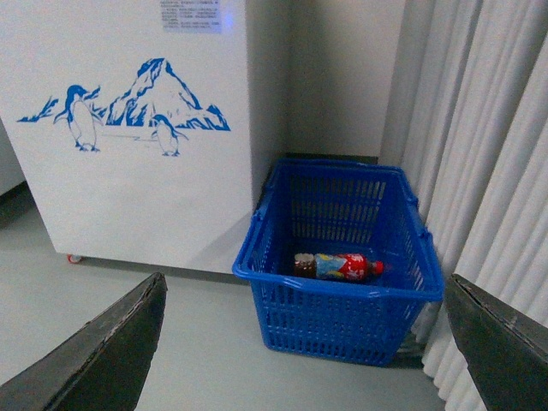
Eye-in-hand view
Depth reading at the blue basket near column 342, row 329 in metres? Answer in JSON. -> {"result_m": 0.638}
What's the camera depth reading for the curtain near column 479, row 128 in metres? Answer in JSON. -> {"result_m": 0.471}
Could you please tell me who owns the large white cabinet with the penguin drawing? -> The photo can't show who owns it, so I can't tell.
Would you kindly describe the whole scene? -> A blue plastic crate sits near a pale wall, with a red, black and white item inside it. To the left is a large white cabinet decorated with a blue drawing of penguins and mountains, and a light curtain hangs on the right. Dark gripper fingers reach in from both sides above a plain grey floor.
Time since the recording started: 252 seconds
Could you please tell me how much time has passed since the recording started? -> 252 seconds
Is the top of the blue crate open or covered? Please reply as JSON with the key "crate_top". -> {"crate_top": "open"}
